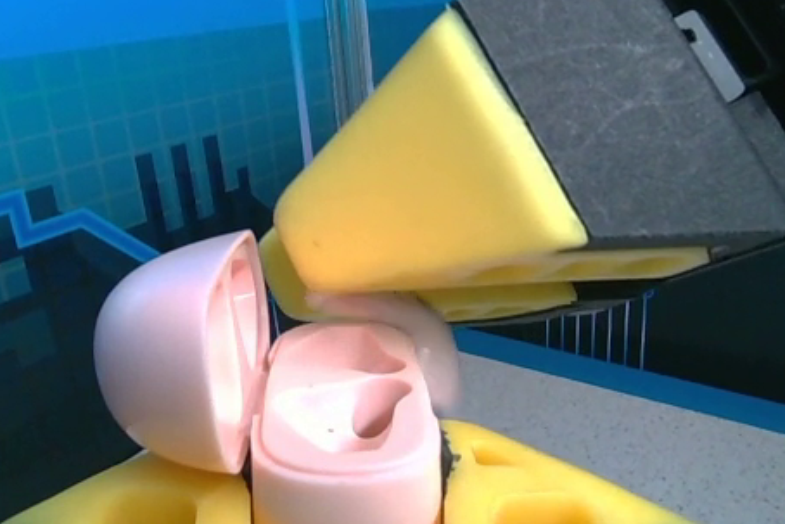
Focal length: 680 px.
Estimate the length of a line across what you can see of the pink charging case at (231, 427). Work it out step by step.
Actual size: about 3.3 cm
Edge pixels: (114, 415), (439, 449)
Size in the image = sqrt((439 - 114)^2 + (449 - 415)^2) = 327 px
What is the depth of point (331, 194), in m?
0.092
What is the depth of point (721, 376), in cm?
70.0
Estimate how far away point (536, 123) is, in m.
0.083
